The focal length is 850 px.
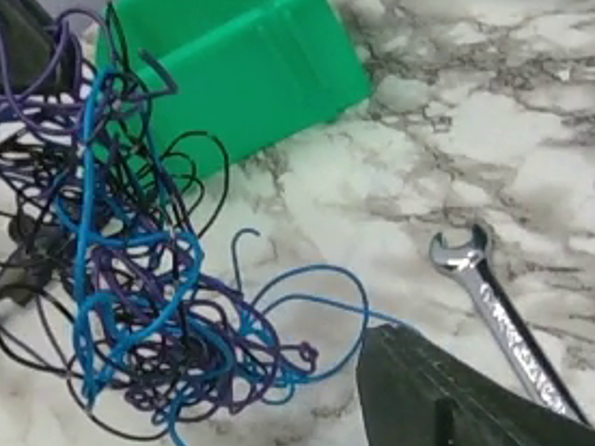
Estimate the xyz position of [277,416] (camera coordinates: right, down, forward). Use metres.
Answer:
(-0.009, 0.079, 0.347)

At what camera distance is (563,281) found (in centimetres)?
33.3

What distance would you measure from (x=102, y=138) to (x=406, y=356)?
0.386 feet

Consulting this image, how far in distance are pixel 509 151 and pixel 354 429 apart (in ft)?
0.488

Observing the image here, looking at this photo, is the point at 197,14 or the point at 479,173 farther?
the point at 197,14

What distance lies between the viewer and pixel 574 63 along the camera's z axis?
0.417 metres

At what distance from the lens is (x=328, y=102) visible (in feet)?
1.517

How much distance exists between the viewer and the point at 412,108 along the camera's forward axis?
449 millimetres

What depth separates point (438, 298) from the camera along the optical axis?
0.354m

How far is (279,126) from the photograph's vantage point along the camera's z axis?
0.471 m

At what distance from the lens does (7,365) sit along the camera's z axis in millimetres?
453

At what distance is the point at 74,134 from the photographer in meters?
0.226

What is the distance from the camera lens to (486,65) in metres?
0.446

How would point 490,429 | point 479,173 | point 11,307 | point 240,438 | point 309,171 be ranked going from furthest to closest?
point 11,307
point 309,171
point 479,173
point 240,438
point 490,429

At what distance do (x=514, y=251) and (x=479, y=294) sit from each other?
2.6 centimetres

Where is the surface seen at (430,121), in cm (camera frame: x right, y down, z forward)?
(6.4, -5.0, 43.5)

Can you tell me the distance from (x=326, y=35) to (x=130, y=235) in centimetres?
23.8

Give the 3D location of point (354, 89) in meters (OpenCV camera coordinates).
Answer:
(0.029, -0.072, 0.466)

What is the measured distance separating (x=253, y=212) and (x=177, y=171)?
0.058 metres

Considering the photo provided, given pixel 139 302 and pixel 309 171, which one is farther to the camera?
pixel 309 171

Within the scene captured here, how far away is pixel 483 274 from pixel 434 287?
21mm

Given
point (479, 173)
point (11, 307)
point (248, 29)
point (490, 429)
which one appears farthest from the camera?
point (11, 307)

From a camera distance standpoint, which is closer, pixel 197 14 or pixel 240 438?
pixel 240 438
